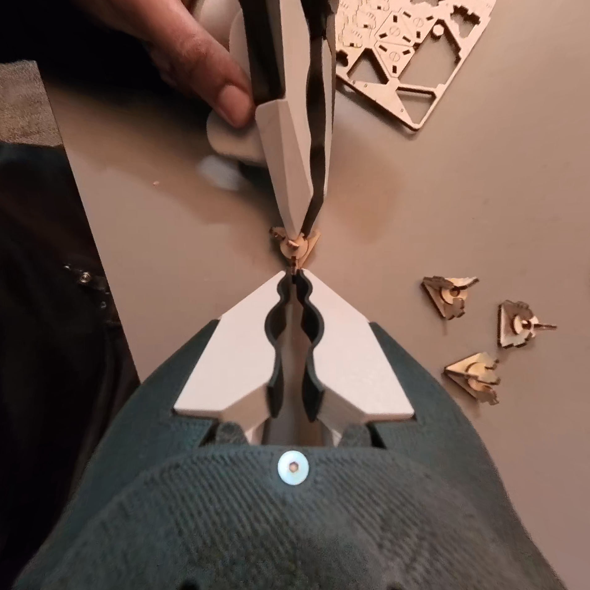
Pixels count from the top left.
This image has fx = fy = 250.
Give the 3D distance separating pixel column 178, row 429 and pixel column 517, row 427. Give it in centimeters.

21.5 centimeters

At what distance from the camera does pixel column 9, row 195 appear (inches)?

8.7 inches

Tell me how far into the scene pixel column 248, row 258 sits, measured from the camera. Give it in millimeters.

161 millimeters

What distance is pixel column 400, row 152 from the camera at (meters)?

0.177 meters

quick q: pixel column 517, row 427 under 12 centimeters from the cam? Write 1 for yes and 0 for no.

0

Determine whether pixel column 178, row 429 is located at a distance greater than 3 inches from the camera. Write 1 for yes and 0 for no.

0

